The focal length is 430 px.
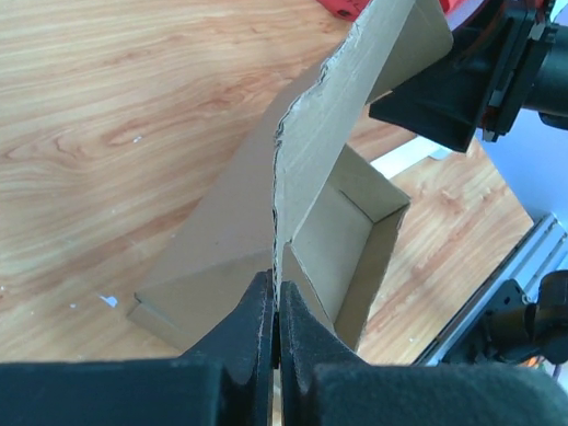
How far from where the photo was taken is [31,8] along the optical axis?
41.6cm

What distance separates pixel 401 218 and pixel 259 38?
0.953 ft

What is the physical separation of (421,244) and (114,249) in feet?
1.233

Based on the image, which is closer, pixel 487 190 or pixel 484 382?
pixel 484 382

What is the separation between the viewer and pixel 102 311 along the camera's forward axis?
342 millimetres

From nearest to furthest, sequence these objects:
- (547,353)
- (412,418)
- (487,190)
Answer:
(412,418) → (547,353) → (487,190)

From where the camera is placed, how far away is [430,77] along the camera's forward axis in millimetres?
302

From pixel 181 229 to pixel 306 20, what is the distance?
1.293ft

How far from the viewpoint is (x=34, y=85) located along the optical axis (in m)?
0.388

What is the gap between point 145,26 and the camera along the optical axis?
475 mm

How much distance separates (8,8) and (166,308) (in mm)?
326

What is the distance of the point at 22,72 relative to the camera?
0.387 meters

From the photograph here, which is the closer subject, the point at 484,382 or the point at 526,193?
the point at 484,382

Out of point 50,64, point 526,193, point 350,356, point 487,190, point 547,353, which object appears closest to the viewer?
point 350,356

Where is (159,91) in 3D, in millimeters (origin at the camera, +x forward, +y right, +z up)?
(451, -131, 127)

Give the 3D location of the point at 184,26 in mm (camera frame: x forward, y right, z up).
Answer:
(501, -116, 216)

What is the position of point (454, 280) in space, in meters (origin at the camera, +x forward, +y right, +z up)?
(0.559, 0.224, -0.089)

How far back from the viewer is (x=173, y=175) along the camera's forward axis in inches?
16.55

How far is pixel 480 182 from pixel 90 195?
568mm

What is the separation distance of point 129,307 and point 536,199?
70.8cm

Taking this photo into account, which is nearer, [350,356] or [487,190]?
[350,356]

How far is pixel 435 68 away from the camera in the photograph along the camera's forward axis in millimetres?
300

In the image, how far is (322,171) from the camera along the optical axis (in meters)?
0.166
